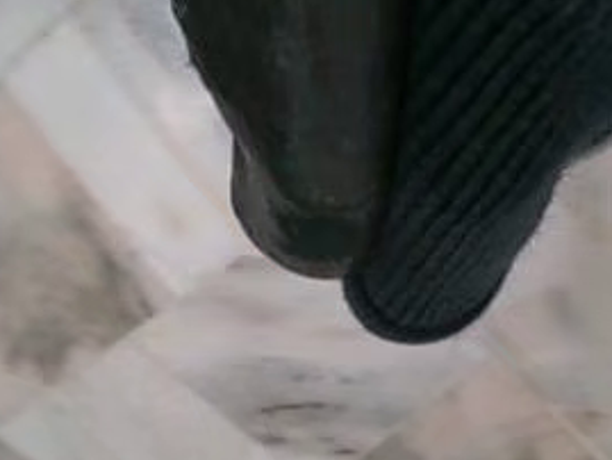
How far apart are the surface at (55, 288) and the surface at (12, 322) in real space, point to point? Round it. Answer in a sentence. Answer: Taking depth into account, the surface at (55, 288) and the surface at (12, 322) are 3 inches apart.
How far apart are the surface at (128, 233) and the surface at (17, 374) in real space, point to point? Round it. Answer in a sentence. Answer: Taking depth into account, the surface at (128, 233) and the surface at (17, 374) are 11 inches apart.
How far apart are the surface at (189, 265) and the surface at (547, 379) in real space, point to point? Round it. Answer in a sentence. Answer: Taking depth into account, the surface at (189, 265) and the surface at (547, 379) are 17 inches apart.
Can you tell how far the surface at (189, 265) is from the camera? Round it. Answer in a sentence. Answer: The distance between the lens and the surface at (189, 265) is 42 inches.
So how far away from us is the surface at (560, 440) in this picture? Round it. Answer in a sentence. Answer: The camera sees the surface at (560, 440) at a depth of 44 inches.
